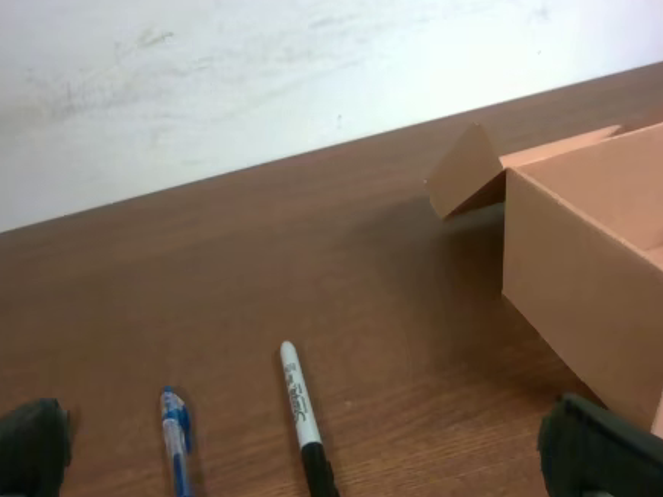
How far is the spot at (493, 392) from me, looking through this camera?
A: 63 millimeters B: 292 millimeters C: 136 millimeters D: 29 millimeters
B

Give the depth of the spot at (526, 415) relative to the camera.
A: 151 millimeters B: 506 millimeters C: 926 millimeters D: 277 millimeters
D

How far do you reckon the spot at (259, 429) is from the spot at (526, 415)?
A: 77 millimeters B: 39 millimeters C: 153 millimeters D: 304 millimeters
C

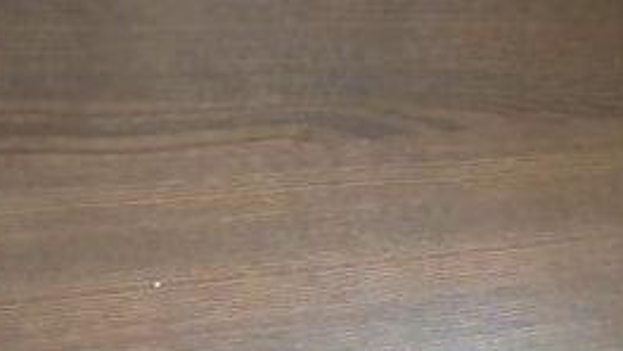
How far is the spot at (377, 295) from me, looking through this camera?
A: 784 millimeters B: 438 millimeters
B

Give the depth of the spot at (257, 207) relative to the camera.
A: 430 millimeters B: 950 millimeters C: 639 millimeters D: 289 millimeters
A

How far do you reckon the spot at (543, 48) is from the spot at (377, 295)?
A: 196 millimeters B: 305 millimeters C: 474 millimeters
A

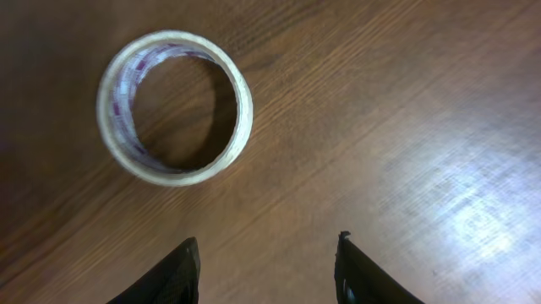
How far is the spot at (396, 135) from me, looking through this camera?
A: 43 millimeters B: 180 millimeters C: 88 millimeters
B

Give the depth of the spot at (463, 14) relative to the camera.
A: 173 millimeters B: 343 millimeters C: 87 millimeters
A

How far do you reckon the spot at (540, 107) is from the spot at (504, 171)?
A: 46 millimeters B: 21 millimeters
A

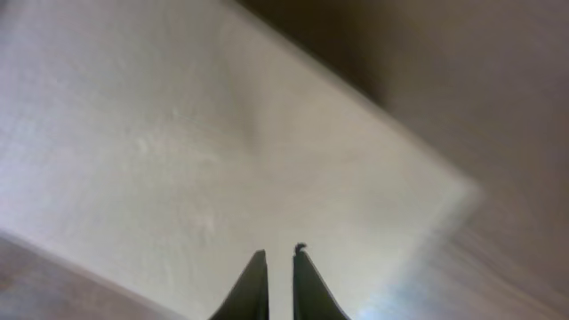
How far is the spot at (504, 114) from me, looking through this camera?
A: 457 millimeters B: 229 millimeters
B

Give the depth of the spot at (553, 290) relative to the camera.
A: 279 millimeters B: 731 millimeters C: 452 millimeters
A

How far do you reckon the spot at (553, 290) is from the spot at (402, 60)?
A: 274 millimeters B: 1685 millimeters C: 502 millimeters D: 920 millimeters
A

